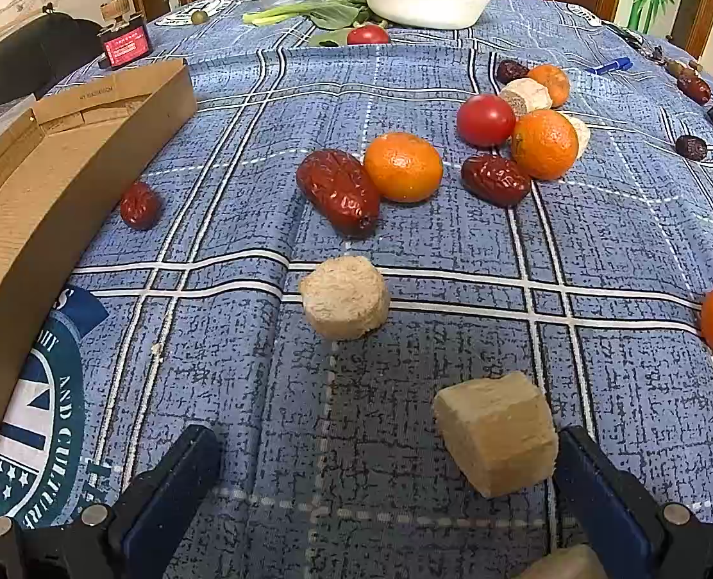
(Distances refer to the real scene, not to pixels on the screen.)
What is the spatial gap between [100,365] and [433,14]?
366 millimetres

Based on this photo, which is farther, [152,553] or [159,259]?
[159,259]

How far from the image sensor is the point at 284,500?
10.0 centimetres

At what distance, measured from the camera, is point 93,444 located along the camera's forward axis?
111 millimetres

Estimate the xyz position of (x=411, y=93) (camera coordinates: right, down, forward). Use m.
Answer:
(0.034, -0.130, 0.235)

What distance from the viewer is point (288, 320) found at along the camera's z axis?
0.449 ft

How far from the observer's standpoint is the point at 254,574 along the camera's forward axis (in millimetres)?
87

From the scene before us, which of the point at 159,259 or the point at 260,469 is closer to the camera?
the point at 260,469

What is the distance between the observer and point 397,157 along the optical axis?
0.499ft

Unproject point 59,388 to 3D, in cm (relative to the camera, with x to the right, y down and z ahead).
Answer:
(-12.3, 3.8, 12.4)

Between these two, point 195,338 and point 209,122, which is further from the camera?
point 209,122

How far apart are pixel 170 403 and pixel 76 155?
0.23 m

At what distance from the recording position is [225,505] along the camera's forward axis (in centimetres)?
9.8

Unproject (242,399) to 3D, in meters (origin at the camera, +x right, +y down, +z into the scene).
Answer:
(-0.037, 0.034, 0.119)

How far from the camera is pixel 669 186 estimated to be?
0.573 feet

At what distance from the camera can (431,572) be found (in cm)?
8.5

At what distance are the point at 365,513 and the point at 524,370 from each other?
0.224 feet

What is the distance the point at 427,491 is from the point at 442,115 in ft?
0.65

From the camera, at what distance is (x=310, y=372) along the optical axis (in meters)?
0.12

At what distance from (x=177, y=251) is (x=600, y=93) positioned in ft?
1.02

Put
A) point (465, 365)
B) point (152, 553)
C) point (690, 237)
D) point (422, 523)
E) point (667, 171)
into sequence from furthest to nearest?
point (667, 171) → point (690, 237) → point (465, 365) → point (422, 523) → point (152, 553)

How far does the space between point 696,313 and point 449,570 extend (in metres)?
0.15

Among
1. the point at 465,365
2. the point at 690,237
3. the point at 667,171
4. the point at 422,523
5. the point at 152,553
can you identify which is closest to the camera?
the point at 152,553
